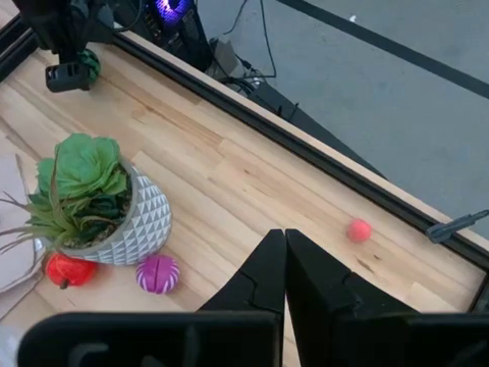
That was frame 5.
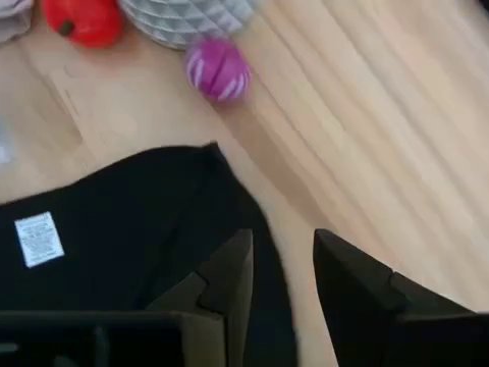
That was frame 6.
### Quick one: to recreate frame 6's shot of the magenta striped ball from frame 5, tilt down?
yes

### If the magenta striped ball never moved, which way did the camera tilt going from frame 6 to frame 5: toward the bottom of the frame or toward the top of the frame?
toward the top of the frame

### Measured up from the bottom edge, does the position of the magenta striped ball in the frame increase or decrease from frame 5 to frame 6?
increase

